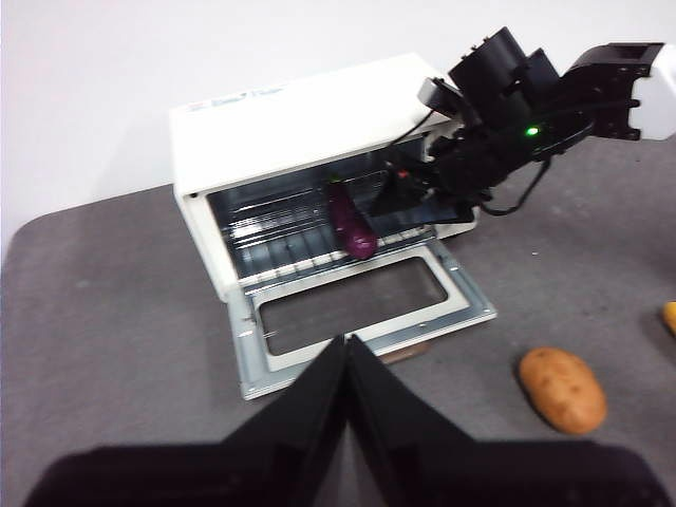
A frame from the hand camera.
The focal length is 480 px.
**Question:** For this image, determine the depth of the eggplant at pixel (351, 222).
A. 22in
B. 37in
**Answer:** A

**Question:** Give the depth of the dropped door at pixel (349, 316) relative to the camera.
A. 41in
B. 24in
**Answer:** B

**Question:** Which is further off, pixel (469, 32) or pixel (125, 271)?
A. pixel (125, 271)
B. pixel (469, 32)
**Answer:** B

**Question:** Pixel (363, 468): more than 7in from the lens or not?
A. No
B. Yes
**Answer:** A

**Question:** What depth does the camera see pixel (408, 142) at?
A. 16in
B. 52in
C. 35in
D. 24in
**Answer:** D

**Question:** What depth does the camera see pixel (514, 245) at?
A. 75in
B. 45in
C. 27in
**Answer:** C

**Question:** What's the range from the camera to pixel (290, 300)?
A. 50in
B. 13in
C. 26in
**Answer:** C

